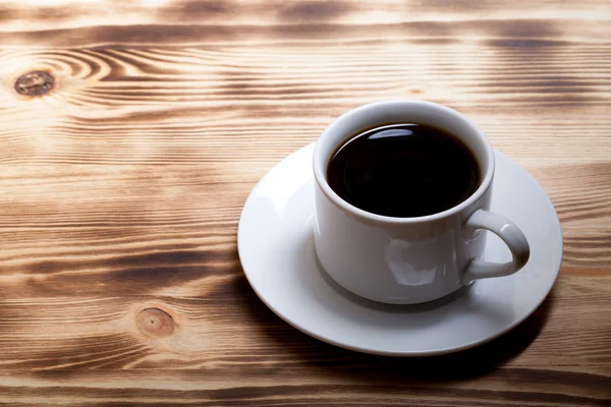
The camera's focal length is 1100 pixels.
1. does the white saucer exceed 100 centimeters in distance from the camera
no
2. The black coffee — depth? Measure in cm. No need to be exact.
50 centimeters
3. dist the white saucer located at (378, 322) to the cup rim located at (396, 220)? Measure in cm. No need to be exact.
6 centimeters
